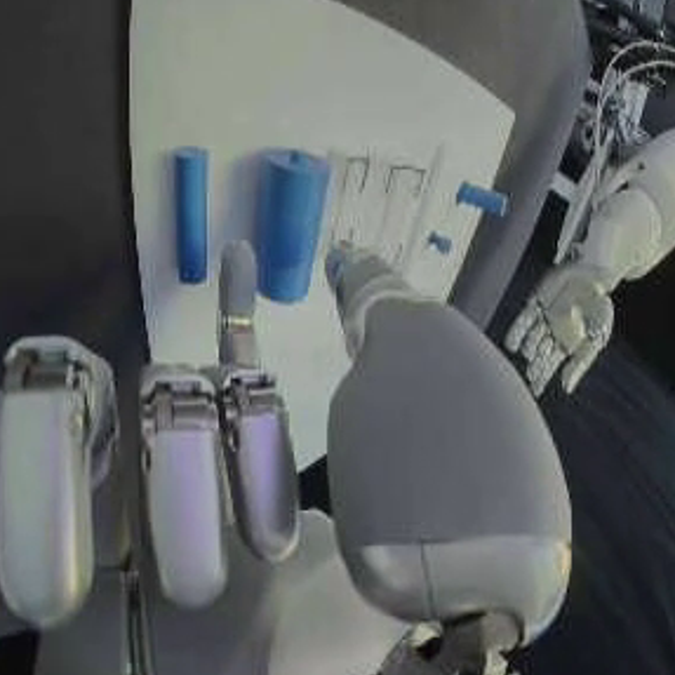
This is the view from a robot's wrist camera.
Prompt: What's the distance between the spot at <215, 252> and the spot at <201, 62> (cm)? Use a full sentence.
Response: Going straight from the spot at <215, 252> to the spot at <201, 62> covers 6.9 cm.

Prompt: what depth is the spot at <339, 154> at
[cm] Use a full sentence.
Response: Seen from the camera, the spot at <339, 154> lies at a depth of 16.1 cm.

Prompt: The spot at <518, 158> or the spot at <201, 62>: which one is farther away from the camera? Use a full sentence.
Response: Of the spot at <518, 158> and the spot at <201, 62>, the one with the larger depth is the spot at <518, 158>.

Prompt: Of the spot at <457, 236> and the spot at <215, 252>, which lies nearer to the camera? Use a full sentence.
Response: When the spot at <457, 236> and the spot at <215, 252> are compared by distance to the camera, the closer is the spot at <215, 252>.

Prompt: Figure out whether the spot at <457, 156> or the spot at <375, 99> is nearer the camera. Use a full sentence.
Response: The nearer to the camera, of the spot at <375, 99> and the spot at <457, 156>, is the spot at <375, 99>.

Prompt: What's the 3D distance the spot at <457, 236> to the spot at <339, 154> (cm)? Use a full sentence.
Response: The Euclidean distance from the spot at <457, 236> to the spot at <339, 154> measures 21.3 cm.

